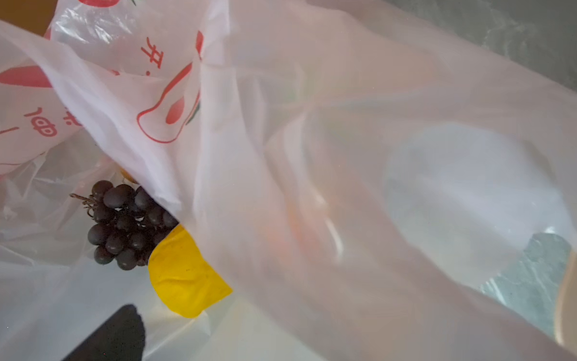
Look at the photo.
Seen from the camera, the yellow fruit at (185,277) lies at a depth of 263mm.
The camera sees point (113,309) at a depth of 318mm.
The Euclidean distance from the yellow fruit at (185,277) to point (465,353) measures 217mm.
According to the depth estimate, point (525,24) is 181mm from the camera.
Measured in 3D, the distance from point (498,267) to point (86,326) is 337mm.
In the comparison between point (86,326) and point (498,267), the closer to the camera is point (498,267).
